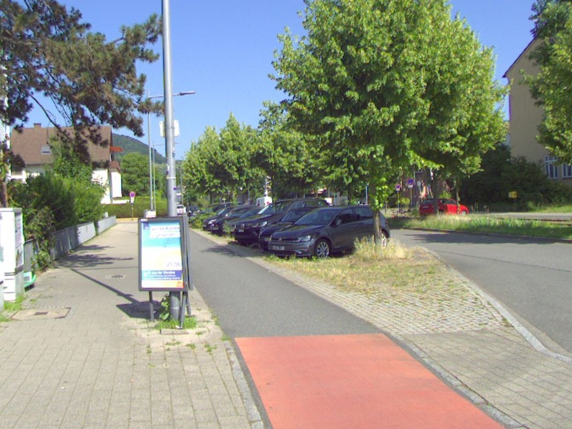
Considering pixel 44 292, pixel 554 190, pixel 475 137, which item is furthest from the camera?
pixel 554 190

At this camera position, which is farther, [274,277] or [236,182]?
[236,182]

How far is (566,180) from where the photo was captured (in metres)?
50.7

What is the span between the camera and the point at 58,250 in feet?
49.9

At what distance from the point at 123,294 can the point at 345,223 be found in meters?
8.67

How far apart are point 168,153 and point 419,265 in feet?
23.8

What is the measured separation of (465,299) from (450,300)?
204 millimetres

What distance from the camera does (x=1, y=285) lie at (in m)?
7.46

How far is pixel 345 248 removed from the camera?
16.1 meters

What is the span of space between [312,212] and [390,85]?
5.26 metres

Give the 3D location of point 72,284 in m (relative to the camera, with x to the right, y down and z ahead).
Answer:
(-4.04, 1.29, 9.99)

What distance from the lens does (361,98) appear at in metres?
13.4

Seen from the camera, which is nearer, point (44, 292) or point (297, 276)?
point (44, 292)

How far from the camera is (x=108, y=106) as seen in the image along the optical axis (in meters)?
12.0

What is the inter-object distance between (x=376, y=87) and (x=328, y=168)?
2288cm

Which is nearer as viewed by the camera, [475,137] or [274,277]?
[274,277]

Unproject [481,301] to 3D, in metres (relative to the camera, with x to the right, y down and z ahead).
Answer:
(2.78, 1.21, 8.48)

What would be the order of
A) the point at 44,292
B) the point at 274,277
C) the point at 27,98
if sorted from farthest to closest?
1. the point at 27,98
2. the point at 274,277
3. the point at 44,292

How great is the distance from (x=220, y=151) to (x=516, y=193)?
25.2 m

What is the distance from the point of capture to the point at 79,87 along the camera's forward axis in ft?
39.3

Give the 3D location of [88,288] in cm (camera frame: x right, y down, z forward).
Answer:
(-353, 129, 952)

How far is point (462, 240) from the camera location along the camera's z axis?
1925cm

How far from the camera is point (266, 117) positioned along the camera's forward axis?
81.1ft
